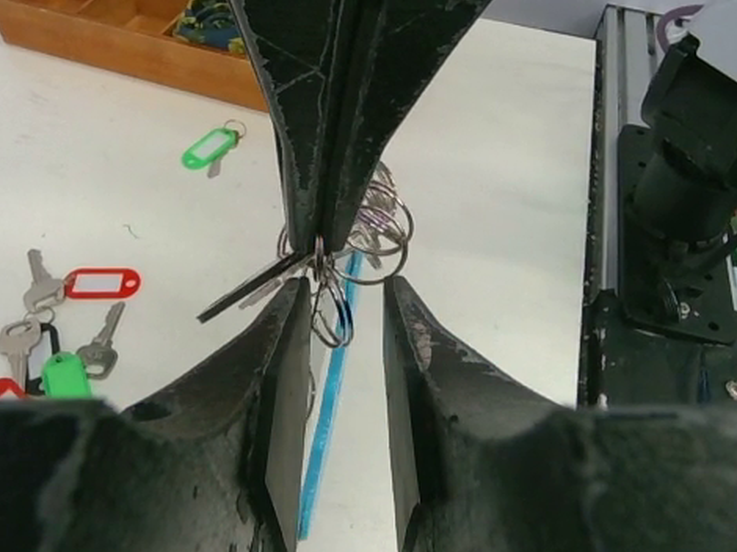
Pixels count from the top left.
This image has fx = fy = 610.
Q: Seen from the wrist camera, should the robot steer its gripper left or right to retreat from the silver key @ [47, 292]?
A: Right
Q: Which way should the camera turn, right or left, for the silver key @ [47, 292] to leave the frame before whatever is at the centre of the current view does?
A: Right
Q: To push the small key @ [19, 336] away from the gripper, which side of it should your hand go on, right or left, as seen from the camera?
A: Right
